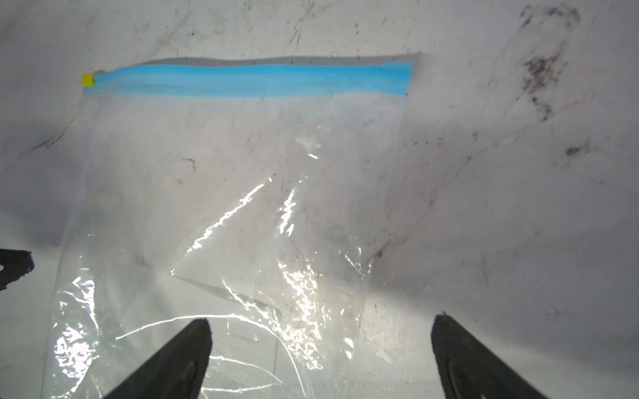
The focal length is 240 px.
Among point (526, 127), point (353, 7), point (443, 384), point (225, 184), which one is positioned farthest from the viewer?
point (225, 184)

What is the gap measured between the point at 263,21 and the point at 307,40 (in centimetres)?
3.3

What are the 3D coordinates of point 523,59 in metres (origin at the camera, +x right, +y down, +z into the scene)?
(0.095, -0.061, 0.109)

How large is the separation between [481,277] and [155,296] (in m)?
0.22

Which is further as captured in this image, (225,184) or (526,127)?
(225,184)

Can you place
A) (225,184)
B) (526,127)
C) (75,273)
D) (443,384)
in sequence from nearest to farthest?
(443,384), (526,127), (225,184), (75,273)

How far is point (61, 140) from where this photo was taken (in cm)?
21.3

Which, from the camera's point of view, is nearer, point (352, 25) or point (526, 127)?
point (526, 127)

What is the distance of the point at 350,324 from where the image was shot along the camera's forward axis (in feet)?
0.46

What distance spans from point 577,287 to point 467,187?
61mm

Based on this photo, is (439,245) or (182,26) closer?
(439,245)

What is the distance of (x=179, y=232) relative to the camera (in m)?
0.17

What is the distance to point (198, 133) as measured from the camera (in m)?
0.17

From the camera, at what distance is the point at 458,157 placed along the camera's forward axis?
4.67 inches

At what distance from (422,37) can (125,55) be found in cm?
21.9

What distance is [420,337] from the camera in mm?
128

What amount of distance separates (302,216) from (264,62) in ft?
0.31

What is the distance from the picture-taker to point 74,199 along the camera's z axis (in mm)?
210

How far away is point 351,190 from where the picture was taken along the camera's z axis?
0.445 ft

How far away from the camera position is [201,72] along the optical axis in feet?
0.54

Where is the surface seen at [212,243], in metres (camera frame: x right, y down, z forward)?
(-0.074, 0.028, 0.166)

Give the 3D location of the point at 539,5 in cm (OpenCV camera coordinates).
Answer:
(10.1, -8.3, 10.6)

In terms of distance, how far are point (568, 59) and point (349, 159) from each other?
0.10 m
